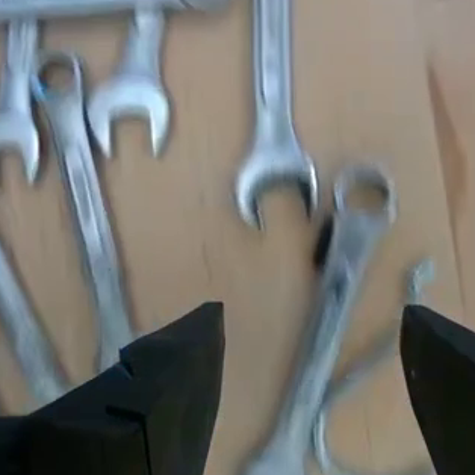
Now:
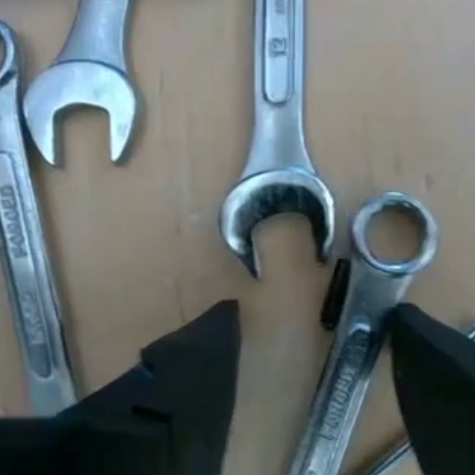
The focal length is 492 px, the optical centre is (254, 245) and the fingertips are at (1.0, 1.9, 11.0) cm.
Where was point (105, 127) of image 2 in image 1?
[147, 127]
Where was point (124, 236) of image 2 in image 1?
[163, 206]
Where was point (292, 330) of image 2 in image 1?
[289, 272]
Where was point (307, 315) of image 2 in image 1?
[301, 261]
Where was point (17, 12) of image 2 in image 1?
[79, 47]
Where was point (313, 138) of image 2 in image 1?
[300, 127]
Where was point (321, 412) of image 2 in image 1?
[312, 338]
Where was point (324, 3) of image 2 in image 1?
[304, 31]
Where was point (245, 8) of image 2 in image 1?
[246, 35]
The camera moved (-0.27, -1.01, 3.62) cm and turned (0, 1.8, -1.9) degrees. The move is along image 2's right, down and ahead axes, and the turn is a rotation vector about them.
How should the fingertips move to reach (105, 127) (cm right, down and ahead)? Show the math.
Match in image 1: (147, 127)
Lens distortion: small
Corrected for the turn = (147, 127) rotated by (0, -1.8, 1.9) degrees = (135, 122)
Disparity in x = 135 - 105 = 30 px
Pixels from centre = 135 - 254 = -119 px
Depth = (focal length * move right - pixels from centre * move ahead) / disparity = (492 * (-0.27) - (-119) * 3.62) / 30 = (-132.84 - (-430.78)) / 30 = 297.94 / 30 = 9.9 cm
Right of the camera = (x - centre x) * depth / focal length = (105 - 254) * 9.9 / 492 = -3.0 cm
Down from the camera = (y - centre y) * depth / focal length = (127 - 245) * 9.9 / 492 = -2.4 cm
From the fingertips = (right, down, depth) - fingertips = (-3.0, -2.4, 9.9) - (1.0, 1.9, 11.0) = (-4.0, -4.3, -1.1) cm
Between the fingers? no
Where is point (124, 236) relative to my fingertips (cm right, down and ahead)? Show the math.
Match in image 1: (163, 206)
Lens distortion: small
Corrected for the turn = (163, 206) rotated by (0, -1.8, 1.9) degrees = (148, 202)
Disparity in y = 202 - 236 = -34 px
Pixels from centre = 202 - 245 = -43 px
Depth = (focal length * move down - pixels from centre * move ahead) / disparity = (492 * (-1.01) - (-43) * 3.62) / (-34) = (-496.92 - (-155.66)) / (-34) = -341.26 / (-34) = 10.0 cm
Right of the camera = (x - centre x) * depth / focal length = (124 - 254) * 10.0 / 492 = -2.6 cm
Down from the camera = (y - centre y) * depth / focal length = (236 - 245) * 10.0 / 492 = -0.2 cm
From the fingertips = (right, down, depth) - fingertips = (-2.6, -0.2, 10.0) - (1.0, 1.9, 11.0) = (-3.6, -2.1, -1.0) cm
Between the fingers? no
